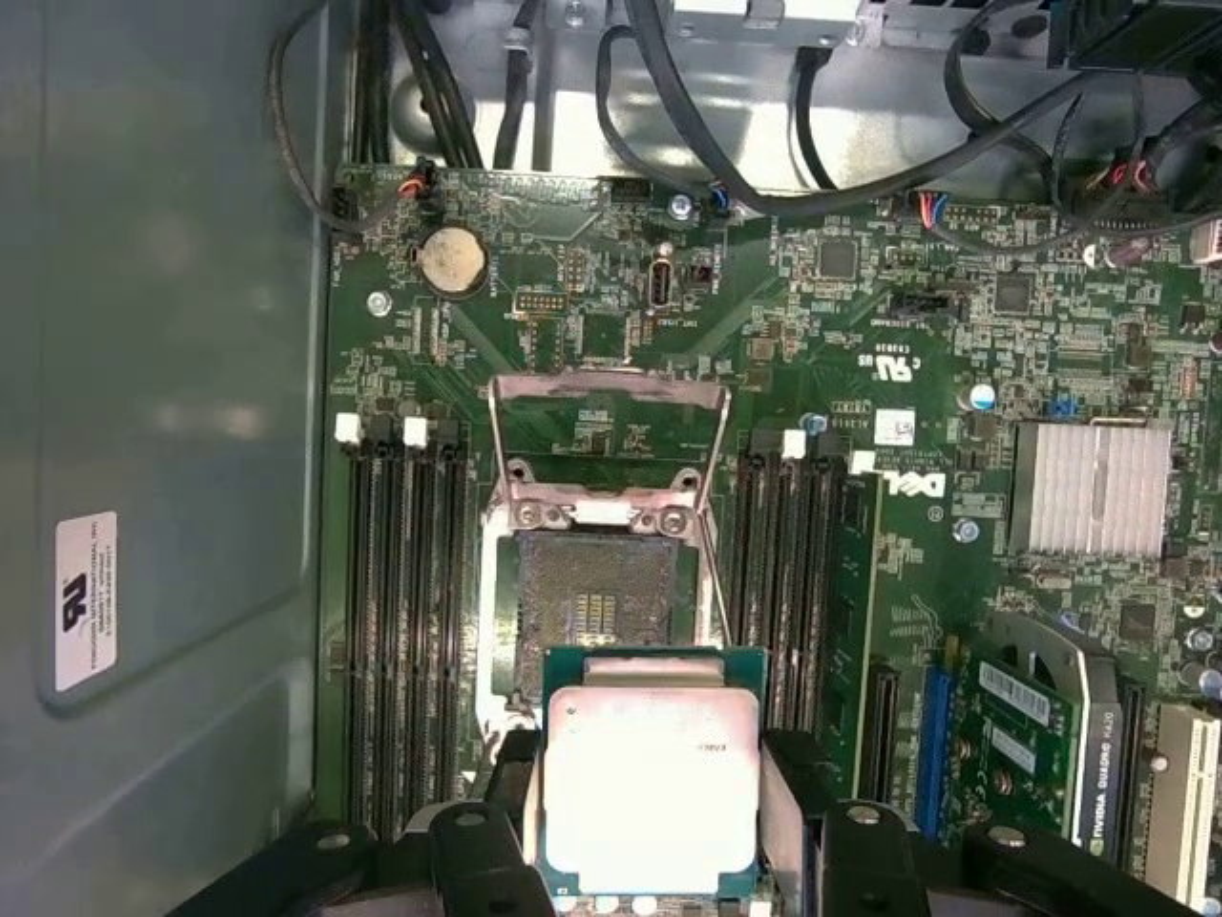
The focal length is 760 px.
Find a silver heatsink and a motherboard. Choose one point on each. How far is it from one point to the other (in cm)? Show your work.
Silver heatsink: at (1089, 482), depth ≈ 23.7 cm
Motherboard: at (634, 415), depth ≈ 24.6 cm
Difference in the image plane ≈ 14.5 cm
Depth difference = 24.6 − 23.7 = 0.9 cm
Straight-line distance = √(difference in the image plane² + depth difference²) = √(14.5² + 0.9²) = 14.5 cm
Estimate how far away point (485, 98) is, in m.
0.25
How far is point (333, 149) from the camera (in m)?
0.24
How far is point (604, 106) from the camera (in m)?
0.25
